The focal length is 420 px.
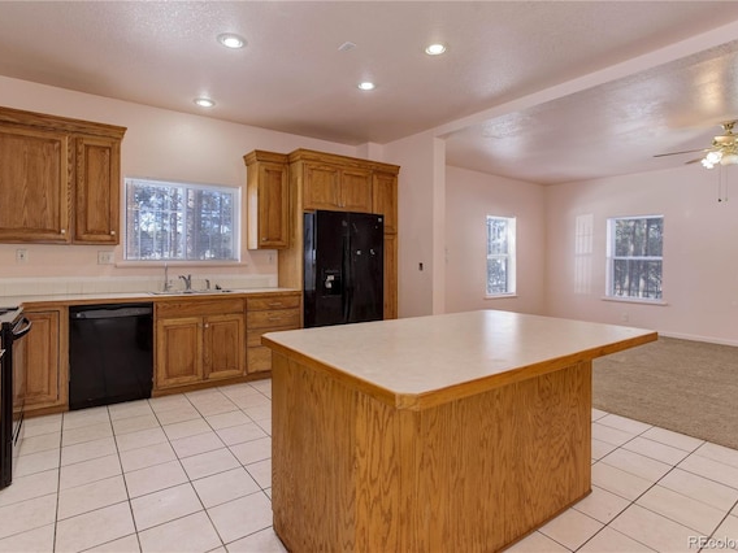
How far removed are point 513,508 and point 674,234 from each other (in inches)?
248

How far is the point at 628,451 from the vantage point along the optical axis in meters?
2.77

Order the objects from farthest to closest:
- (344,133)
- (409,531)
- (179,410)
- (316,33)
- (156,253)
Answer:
(344,133) → (156,253) → (179,410) → (316,33) → (409,531)

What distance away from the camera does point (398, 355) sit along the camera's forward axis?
5.07 ft

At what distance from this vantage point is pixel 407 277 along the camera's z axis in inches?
200

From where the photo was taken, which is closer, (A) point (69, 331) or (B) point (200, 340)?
(A) point (69, 331)

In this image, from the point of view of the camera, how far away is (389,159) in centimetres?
530

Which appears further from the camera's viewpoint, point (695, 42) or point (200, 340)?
point (200, 340)

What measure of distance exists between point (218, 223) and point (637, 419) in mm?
4186

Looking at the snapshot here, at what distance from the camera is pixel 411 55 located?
9.99ft

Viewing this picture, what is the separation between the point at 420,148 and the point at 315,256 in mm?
1802

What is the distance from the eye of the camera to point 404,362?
1428 millimetres

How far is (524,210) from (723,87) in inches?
167

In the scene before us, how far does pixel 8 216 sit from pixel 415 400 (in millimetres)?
3634

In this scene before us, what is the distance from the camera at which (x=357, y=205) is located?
475cm

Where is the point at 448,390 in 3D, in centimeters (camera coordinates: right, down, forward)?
(22, 31, 116)

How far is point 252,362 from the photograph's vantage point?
4.05 m

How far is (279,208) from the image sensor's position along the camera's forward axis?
452 centimetres

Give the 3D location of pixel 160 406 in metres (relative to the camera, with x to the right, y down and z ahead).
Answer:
(-1.70, 1.06, 3.40)

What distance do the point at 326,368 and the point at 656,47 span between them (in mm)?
3233

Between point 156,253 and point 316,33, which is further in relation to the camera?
point 156,253

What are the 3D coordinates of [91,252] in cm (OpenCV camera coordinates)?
(-250, -22, 375)

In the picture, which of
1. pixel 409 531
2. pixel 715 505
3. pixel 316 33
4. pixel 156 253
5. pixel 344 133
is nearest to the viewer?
pixel 409 531
